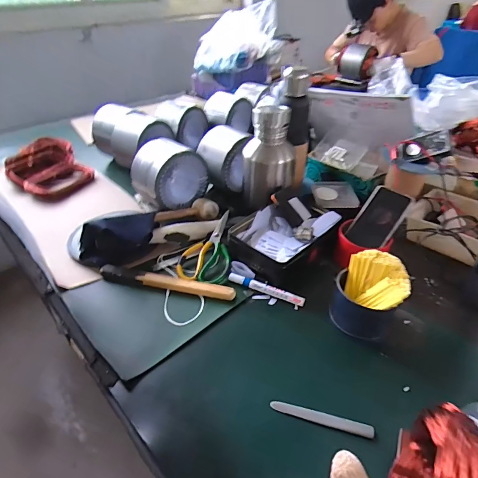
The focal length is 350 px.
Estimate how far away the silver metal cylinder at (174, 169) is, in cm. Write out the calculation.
Edge pixels: (130, 174), (208, 174)
Real size across the line of sight ≈ 18.6 cm
Size in pixels = 208 - 130 = 78 px
Distance from the camera = focal length × real size / size in pixels = 350 × 18.6 / 78 = 83.5 cm
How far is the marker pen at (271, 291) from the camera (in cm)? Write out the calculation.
Edge pixels: (228, 275), (304, 303)
Real size across the line of sight ≈ 14.5 cm
Size in pixels = √((304 - 228)² + (303 - 275)²) = 81 px
Distance from the camera = focal length × real size / size in pixels = 350 × 14.5 / 81 = 62.7 cm
